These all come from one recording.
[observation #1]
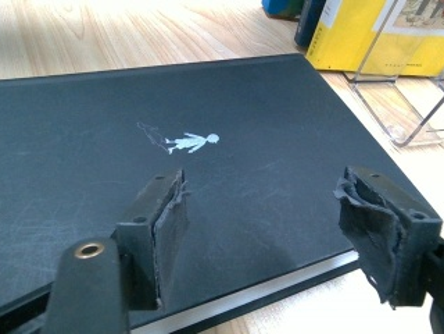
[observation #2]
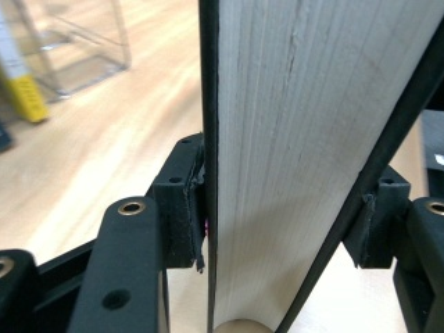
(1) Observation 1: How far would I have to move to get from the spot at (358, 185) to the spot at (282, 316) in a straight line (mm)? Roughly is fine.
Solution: 89 mm
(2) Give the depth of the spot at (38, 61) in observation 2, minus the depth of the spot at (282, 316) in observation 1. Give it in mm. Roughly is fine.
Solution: 121 mm
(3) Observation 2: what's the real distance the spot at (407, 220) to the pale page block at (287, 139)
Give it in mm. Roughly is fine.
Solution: 37 mm
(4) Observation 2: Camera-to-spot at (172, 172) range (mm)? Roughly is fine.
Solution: 85 mm
